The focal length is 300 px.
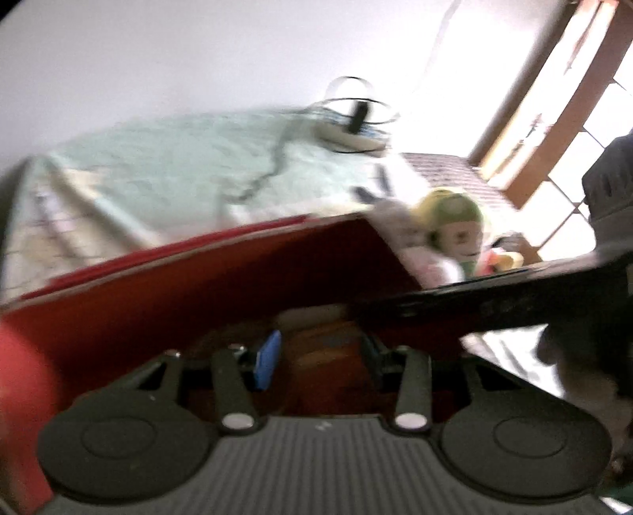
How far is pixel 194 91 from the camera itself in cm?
45.5

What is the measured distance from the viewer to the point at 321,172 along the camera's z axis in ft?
1.661

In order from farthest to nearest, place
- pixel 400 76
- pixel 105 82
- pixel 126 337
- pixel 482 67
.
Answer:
pixel 482 67, pixel 400 76, pixel 105 82, pixel 126 337

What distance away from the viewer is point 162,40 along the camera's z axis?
1.092 feet

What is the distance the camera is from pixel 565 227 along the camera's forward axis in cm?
106.3

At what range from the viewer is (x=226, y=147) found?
0.465m

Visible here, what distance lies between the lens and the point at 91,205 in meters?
0.293

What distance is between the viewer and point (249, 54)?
1.491 ft

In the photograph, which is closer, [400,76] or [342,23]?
[342,23]

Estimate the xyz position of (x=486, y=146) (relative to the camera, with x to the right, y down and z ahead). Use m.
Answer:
(0.807, -0.589, 1.252)

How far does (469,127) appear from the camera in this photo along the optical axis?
110.7 cm

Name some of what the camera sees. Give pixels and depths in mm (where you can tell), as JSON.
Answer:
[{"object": "open red cardboard box", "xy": [198, 285], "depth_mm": 186}, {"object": "dark bar", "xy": [495, 293]}, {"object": "green mushroom plush", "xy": [455, 222], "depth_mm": 314}]

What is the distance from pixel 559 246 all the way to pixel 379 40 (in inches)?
47.96

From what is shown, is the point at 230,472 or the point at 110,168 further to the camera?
the point at 110,168

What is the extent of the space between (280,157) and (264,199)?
4.99 inches

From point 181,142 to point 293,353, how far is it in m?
0.416

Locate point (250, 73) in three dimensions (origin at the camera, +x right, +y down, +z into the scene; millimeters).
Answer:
(-153, -381, 493)

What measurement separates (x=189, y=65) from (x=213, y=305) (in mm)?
465
